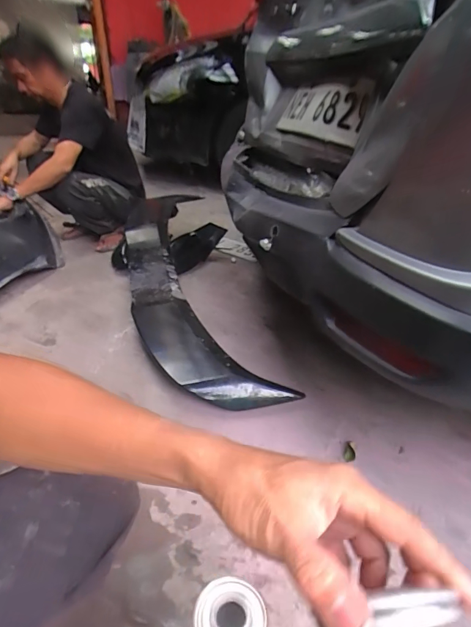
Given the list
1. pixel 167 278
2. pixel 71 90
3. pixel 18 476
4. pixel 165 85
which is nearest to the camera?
pixel 18 476

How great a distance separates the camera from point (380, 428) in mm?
947

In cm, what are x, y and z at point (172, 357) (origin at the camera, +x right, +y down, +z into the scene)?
(-16.9, 11.8, 109.1)

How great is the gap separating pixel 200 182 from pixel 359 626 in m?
2.628

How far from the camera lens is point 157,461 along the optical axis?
0.950 ft

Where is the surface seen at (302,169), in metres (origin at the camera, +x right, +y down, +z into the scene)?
(0.162, -0.348, 0.978)

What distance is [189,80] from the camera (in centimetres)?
220.4

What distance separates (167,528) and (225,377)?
0.357 m

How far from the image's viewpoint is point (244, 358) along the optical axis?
1.163 m

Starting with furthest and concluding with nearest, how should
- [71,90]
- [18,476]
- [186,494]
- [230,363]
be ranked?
[71,90] → [230,363] → [186,494] → [18,476]

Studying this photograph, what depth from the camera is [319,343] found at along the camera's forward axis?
1.132 m

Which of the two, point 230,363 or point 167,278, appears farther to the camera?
point 167,278

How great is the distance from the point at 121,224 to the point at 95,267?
254 mm

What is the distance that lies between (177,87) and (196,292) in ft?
4.787

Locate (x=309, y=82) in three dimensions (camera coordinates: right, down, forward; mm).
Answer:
(197, -616, 1082)

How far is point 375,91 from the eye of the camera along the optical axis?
2.652 ft

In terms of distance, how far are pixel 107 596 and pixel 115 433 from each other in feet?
1.700

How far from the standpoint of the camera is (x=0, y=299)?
154.9cm

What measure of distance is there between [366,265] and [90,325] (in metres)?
1.065

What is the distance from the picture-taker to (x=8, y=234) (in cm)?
154.9

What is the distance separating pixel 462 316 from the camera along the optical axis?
17.92 inches

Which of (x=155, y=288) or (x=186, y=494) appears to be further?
(x=155, y=288)

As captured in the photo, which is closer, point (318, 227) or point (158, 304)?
point (318, 227)
